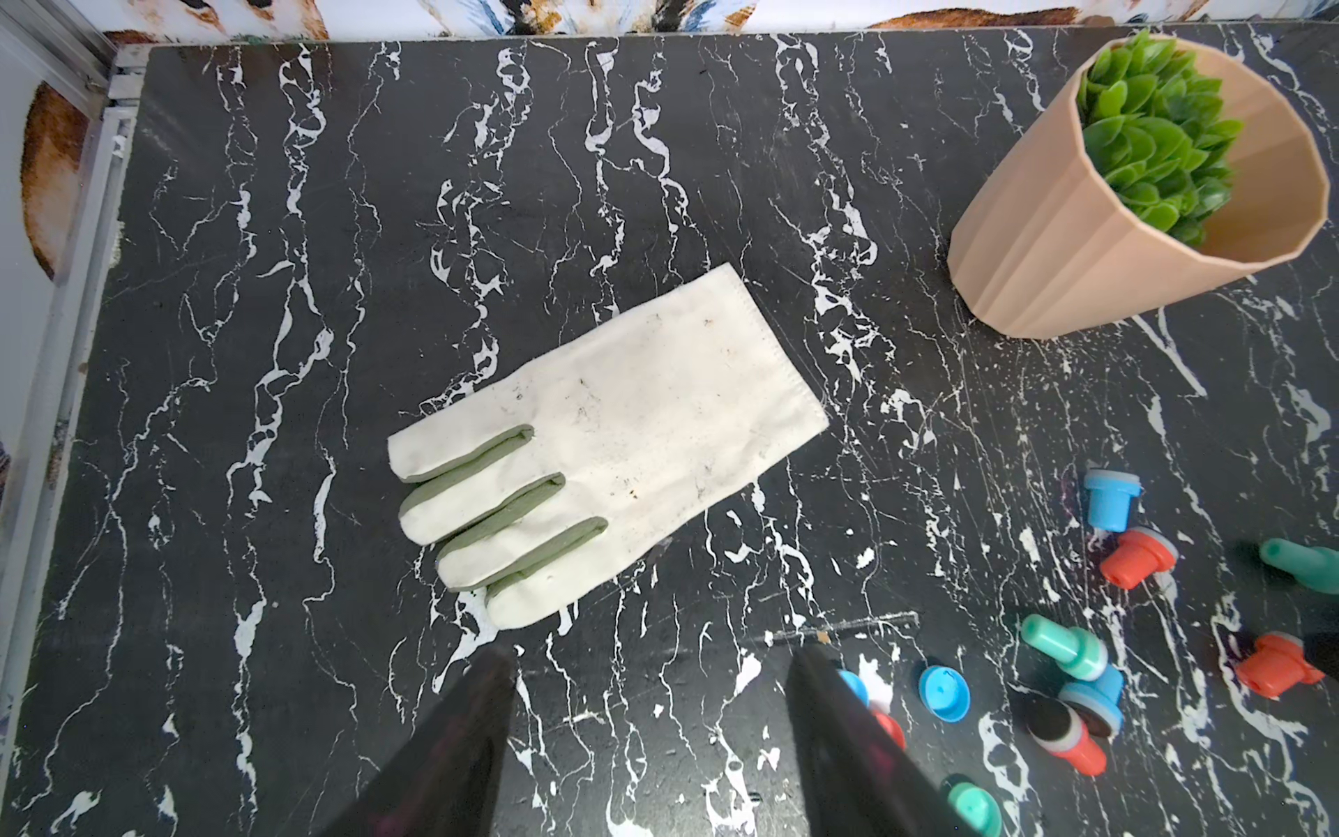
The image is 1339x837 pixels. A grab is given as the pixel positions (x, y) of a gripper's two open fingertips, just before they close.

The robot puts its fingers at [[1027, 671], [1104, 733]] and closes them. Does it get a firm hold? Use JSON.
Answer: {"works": true}

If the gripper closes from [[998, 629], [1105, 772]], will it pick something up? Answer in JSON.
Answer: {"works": true}

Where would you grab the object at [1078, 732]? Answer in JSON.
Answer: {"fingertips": [[1022, 603], [1070, 785]]}

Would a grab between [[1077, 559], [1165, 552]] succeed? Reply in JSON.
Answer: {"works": true}

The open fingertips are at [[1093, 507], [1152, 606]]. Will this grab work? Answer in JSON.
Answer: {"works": false, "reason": "finger_hits_object"}

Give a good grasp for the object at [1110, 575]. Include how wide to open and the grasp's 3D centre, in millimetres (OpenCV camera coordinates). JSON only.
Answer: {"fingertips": [[1099, 460], [1112, 604]], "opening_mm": 86, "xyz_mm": [294, 74, 304]}

